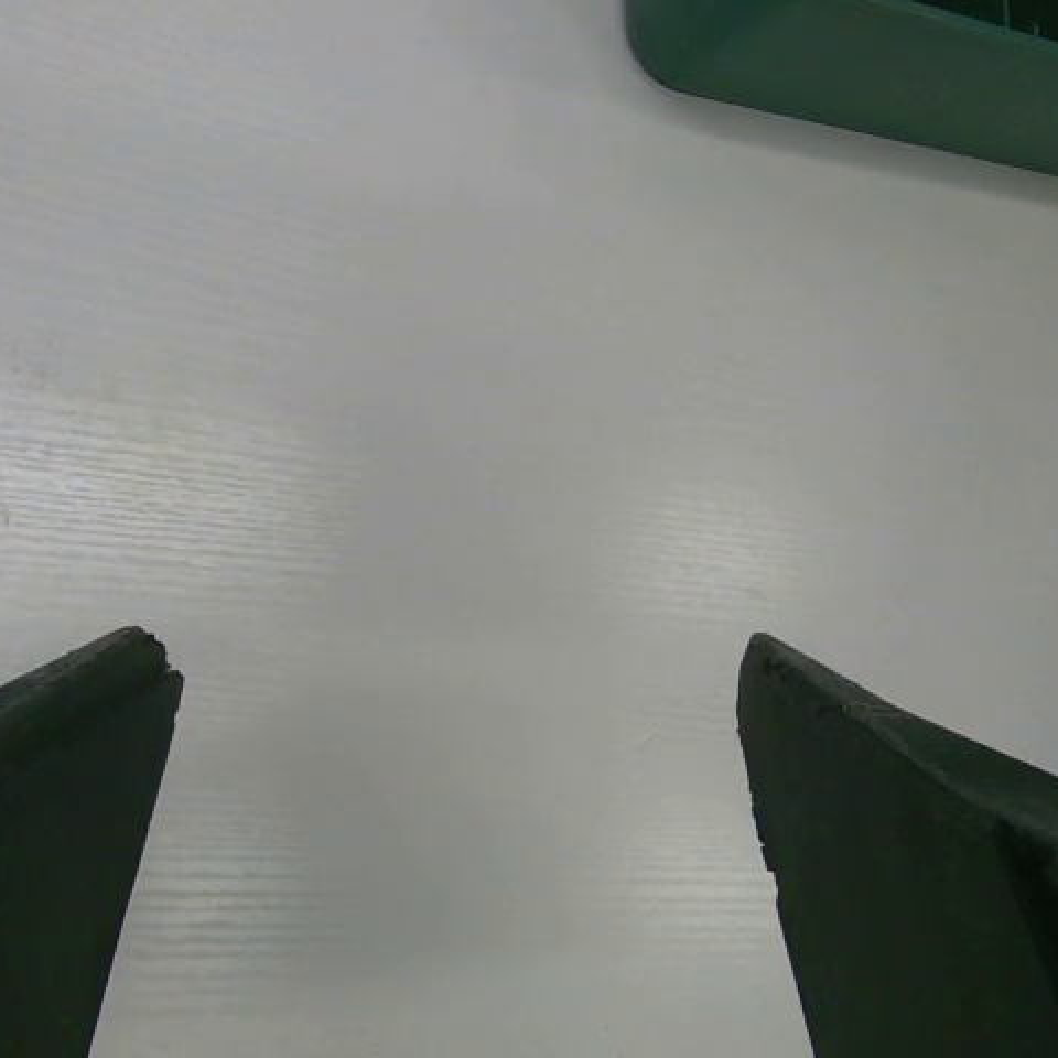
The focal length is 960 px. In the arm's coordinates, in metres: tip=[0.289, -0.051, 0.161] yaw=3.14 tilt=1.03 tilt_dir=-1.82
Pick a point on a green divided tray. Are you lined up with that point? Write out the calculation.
Green divided tray: at (990, 78)
Where the gripper would land if it went straight down: (284, 636)
Error right in the image ≈ 0.234 m
Error up in the image ≈ 0.197 m
Image right, in the arm's axes = (cos(yaw), sin(yaw)) = (cos(3.14), sin(3.14)) = (-1.000, 0.002)
Image up, in the arm's axes = (-sin(yaw), cos(yaw)) = (-0.002, -1.000)
Move = error right × image right + error up × image up = 0.234 × (-1.000, 0.002) + 0.197 × (-0.002, -1.000) = (-0.234, -0.197) m
Goal = tip + move = (0.289, -0.051) + (-0.234, -0.197) = (0.055, -0.248) m
Distance to move = √((-0.234)² + (-0.197)²) = 0.306 m
Lined up (within 0.02 m)? 0.306 ≥ 0.02, so no
